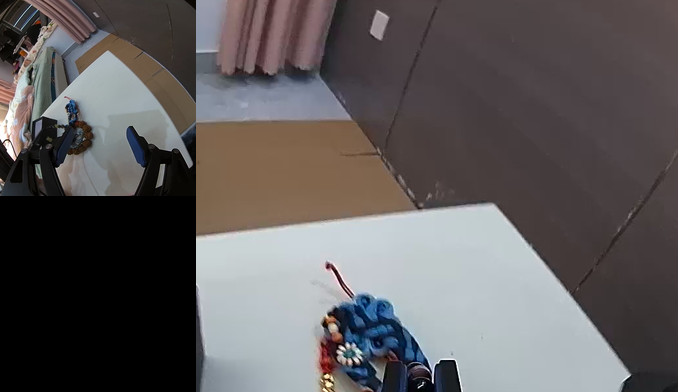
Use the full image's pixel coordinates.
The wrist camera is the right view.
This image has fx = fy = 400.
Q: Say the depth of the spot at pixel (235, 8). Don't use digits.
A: One hundred eighteen centimetres
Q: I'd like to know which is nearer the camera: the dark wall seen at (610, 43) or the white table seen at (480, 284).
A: The white table
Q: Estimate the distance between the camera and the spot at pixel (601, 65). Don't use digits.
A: Sixty-five centimetres
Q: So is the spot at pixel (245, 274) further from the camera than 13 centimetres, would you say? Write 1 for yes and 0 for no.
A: 1
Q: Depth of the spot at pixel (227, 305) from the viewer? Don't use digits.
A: Twenty centimetres
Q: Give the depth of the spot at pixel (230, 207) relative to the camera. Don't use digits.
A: Eighty-seven centimetres
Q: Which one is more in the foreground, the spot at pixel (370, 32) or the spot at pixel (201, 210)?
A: The spot at pixel (201, 210)
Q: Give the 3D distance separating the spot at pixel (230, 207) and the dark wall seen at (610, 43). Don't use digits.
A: Eighty-eight centimetres
